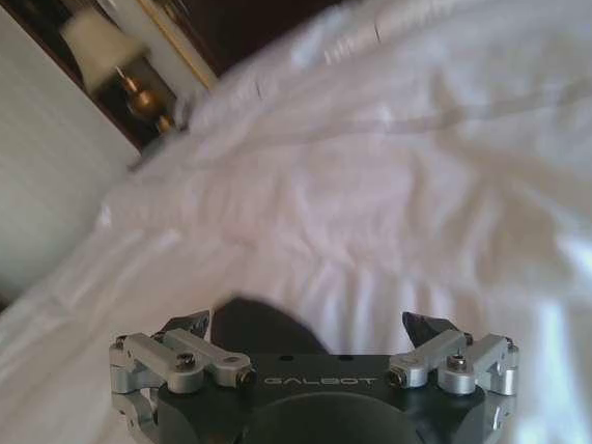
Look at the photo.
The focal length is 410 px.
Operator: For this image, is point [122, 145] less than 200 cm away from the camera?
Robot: no
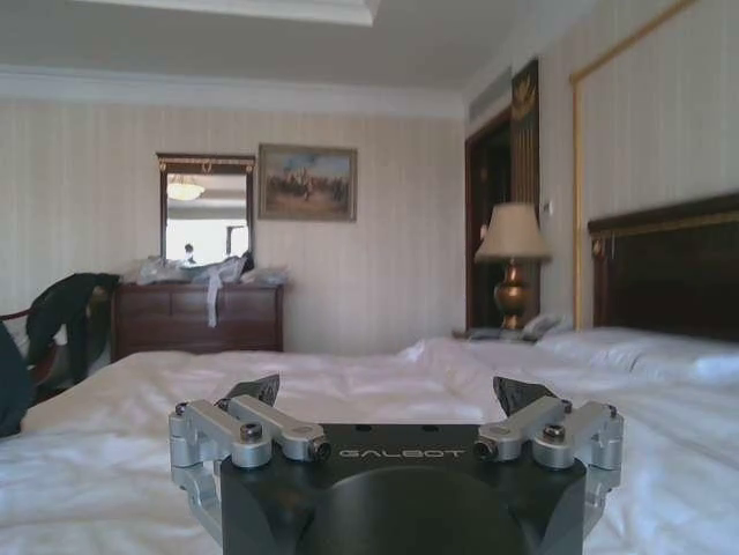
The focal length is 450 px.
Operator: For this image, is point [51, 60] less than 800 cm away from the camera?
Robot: yes
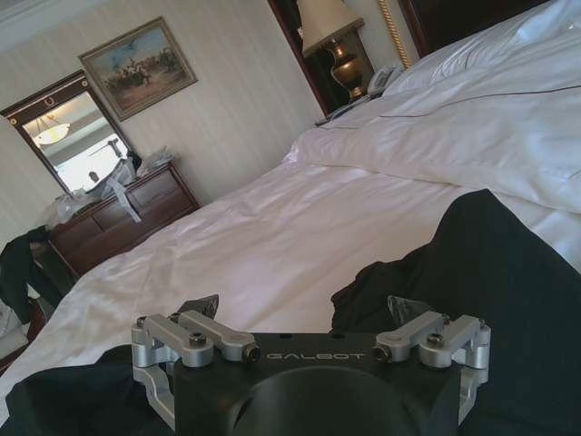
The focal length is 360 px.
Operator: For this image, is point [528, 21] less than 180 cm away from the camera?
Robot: yes
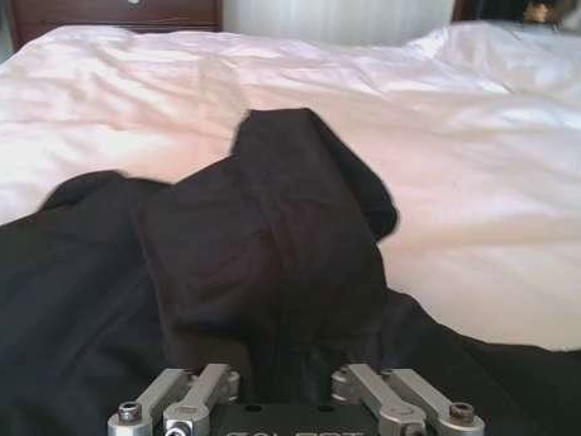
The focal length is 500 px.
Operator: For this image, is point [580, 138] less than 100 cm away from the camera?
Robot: yes
